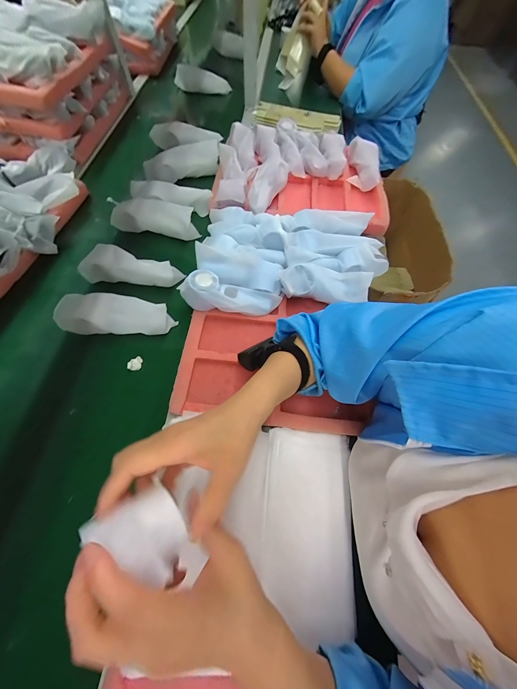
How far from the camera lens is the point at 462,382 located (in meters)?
0.177

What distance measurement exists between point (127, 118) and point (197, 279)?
0.788m

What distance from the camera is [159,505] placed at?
0.645ft

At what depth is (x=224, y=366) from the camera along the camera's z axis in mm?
427

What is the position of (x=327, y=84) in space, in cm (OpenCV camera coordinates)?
(25.7, -96.9, 90.8)

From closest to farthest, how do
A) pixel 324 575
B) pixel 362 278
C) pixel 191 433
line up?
pixel 191 433, pixel 324 575, pixel 362 278

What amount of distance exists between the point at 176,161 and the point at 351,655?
93.0 cm

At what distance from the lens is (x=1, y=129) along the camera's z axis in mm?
632

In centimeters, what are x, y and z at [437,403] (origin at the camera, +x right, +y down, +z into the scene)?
(14.0, 4.6, 19.0)

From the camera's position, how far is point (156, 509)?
190 mm

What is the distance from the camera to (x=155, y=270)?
47.1cm

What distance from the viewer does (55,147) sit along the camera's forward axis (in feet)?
2.041

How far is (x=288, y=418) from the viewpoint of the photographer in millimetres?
386

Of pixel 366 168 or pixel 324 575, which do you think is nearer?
pixel 324 575

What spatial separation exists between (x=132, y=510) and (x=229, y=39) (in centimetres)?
158.7

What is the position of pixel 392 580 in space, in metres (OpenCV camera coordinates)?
(0.129, 0.228, 0.236)

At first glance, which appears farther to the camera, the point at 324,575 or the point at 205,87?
the point at 205,87

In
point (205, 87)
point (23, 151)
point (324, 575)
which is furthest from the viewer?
point (205, 87)

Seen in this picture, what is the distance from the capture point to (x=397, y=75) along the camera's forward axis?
2.903 ft

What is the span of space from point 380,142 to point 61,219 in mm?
1231

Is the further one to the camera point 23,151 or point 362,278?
point 23,151

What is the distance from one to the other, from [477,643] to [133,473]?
261 millimetres

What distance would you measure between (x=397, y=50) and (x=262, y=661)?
1483 mm
